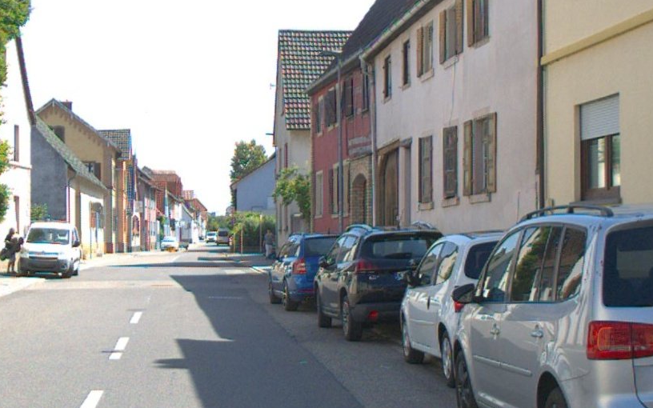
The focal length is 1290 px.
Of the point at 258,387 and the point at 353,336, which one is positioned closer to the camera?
the point at 258,387

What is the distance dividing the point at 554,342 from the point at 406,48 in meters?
24.2

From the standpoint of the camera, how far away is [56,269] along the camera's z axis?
41858mm

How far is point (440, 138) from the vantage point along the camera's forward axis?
28062 mm

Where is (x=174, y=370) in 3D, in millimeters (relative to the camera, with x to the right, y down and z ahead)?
(-1646, 1716, 13885)

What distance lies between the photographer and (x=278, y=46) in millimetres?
64016

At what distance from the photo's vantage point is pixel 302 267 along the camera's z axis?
2422 cm

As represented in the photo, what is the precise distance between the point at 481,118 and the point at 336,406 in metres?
14.2

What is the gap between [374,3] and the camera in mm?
48025

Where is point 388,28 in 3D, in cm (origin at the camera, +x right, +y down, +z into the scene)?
(165, -454, 3557)

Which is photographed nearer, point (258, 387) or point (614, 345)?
point (614, 345)

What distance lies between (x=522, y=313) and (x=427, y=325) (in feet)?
18.0

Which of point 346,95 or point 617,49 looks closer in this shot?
point 617,49

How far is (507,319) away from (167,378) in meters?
5.00

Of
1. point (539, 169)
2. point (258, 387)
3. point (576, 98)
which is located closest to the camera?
point (258, 387)

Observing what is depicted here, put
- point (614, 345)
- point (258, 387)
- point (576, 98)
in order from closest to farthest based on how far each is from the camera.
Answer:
point (614, 345) → point (258, 387) → point (576, 98)

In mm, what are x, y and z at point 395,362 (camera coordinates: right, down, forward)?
(802, 1773, 15298)

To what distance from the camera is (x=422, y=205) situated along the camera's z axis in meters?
29.6

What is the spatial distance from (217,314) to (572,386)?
16369 millimetres

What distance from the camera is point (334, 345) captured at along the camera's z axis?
17.4 meters

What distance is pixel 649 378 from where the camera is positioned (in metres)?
7.25

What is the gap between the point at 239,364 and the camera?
1485 centimetres

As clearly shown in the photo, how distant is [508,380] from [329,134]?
34656 millimetres
